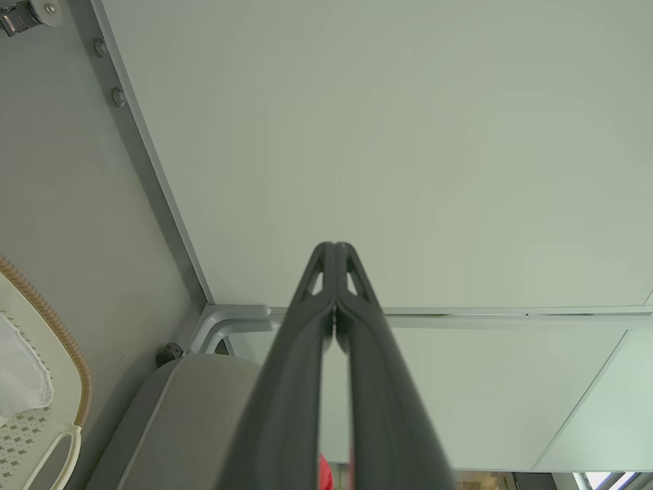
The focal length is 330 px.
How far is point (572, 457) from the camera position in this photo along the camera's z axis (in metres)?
1.187

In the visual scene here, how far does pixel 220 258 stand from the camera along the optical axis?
86.6 centimetres

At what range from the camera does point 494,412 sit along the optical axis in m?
1.078

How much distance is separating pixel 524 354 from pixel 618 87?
2.312 ft

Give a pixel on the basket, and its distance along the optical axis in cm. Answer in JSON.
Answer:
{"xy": [34, 299], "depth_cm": 36.6}

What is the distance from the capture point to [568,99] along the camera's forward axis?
608 millimetres

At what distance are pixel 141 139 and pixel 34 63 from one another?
21.4 cm

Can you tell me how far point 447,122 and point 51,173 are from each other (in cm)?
75.0

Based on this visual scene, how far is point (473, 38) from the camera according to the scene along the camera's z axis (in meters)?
0.583

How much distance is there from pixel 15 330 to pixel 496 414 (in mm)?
1285

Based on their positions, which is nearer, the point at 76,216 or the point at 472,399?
the point at 76,216

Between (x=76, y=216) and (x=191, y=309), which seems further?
(x=191, y=309)

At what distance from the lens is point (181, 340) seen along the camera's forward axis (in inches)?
36.45

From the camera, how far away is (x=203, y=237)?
32.88 inches

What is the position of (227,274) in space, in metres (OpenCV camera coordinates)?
(-0.267, 0.080, 0.891)

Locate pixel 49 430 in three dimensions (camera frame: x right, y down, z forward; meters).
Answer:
(-0.385, 0.257, 0.423)

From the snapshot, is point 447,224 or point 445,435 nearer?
point 447,224

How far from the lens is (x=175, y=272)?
92.3cm
